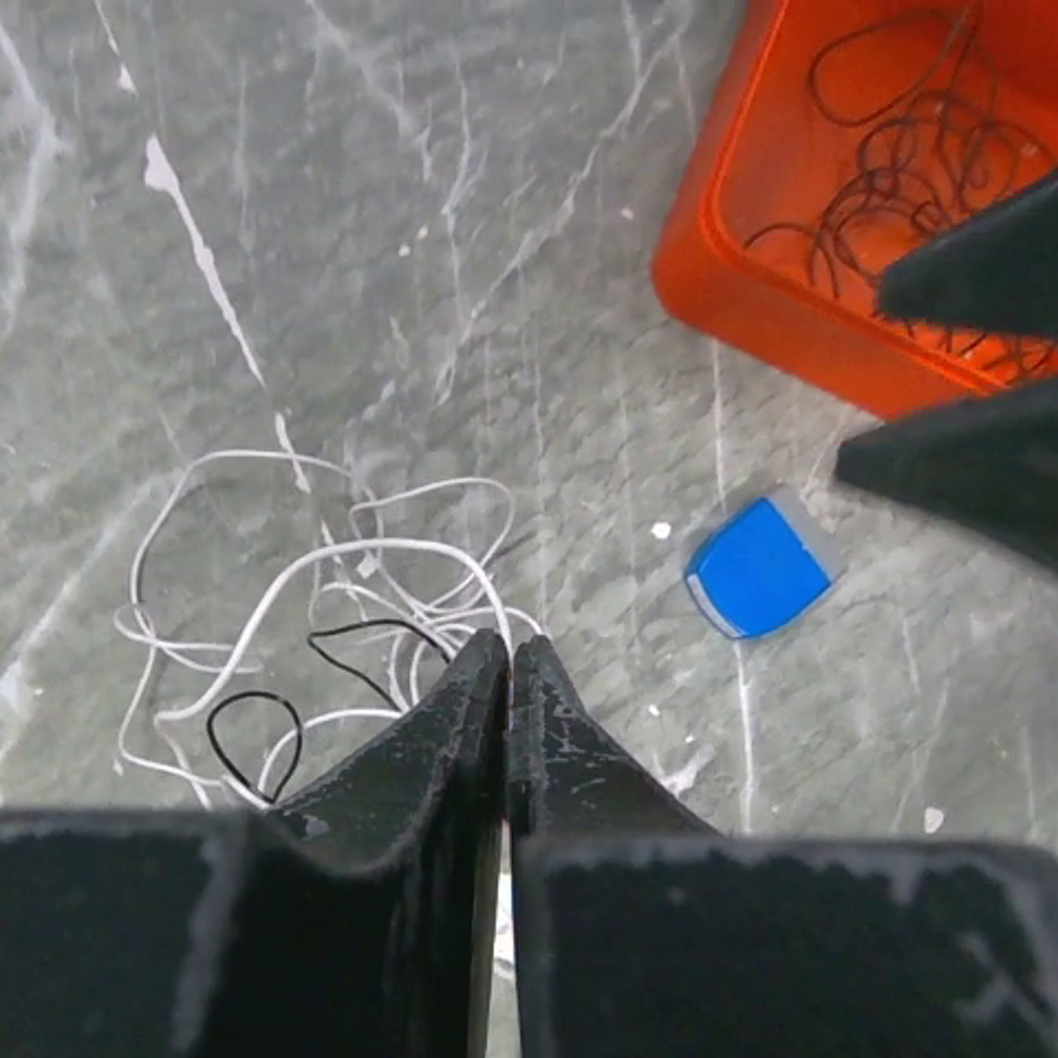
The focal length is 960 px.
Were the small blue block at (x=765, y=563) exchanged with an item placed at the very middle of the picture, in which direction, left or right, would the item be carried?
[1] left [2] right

2

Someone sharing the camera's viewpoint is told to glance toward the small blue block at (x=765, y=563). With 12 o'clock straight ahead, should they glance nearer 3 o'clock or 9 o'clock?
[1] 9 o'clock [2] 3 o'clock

2

